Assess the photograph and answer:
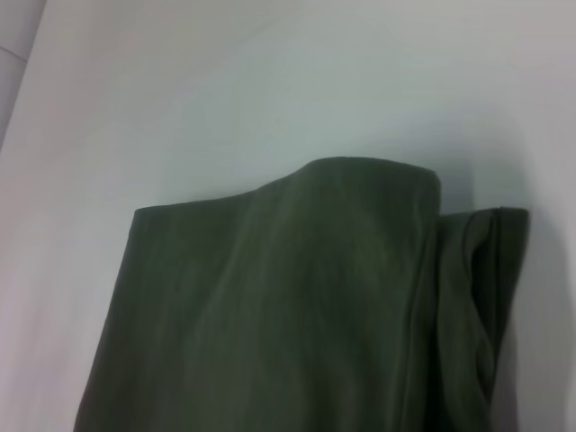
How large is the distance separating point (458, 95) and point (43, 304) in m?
0.42

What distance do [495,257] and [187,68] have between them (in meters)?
0.34

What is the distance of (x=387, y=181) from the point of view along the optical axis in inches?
9.00

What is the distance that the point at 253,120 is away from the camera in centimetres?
37.1

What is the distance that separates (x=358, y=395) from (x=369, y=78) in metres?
0.18

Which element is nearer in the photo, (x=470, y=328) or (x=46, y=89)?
(x=470, y=328)

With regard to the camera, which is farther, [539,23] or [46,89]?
[46,89]

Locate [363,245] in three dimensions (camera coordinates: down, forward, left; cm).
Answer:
(1.1, 22.4, -2.9)

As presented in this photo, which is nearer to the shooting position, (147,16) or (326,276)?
(326,276)

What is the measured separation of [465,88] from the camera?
0.26 m

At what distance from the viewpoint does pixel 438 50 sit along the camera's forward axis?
0.906 feet

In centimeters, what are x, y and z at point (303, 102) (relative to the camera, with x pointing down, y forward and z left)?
(-7.2, 33.9, -0.7)

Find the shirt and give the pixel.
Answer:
(297, 315)

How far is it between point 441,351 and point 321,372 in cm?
4.7

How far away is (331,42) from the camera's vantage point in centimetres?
34.0

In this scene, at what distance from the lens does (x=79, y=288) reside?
47.1 cm

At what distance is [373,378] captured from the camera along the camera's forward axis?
20.4 cm

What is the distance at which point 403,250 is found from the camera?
8.36 inches
